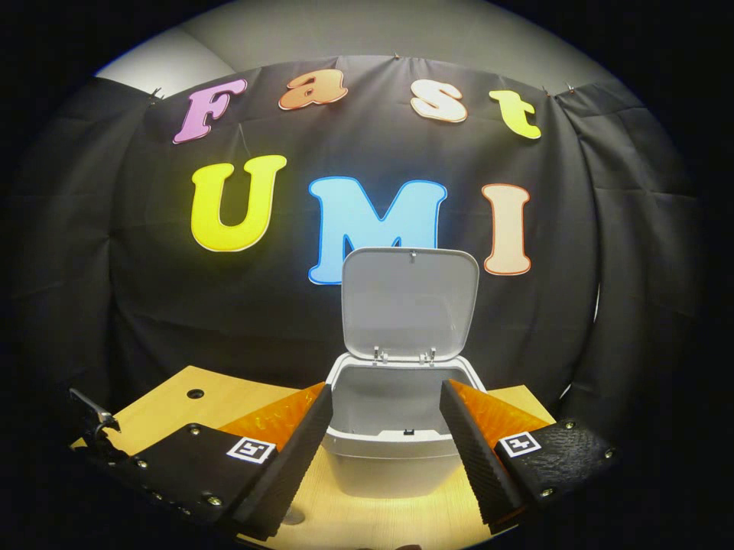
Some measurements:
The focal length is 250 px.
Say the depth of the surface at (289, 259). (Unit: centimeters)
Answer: ~60.1 cm.
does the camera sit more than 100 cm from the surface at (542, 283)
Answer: No.
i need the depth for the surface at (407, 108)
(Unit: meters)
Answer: ~0.576 m.
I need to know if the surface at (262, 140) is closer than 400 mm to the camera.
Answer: No.
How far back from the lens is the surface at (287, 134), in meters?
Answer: ~0.571 m.
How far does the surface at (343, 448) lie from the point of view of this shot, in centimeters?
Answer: ~19.1 cm.
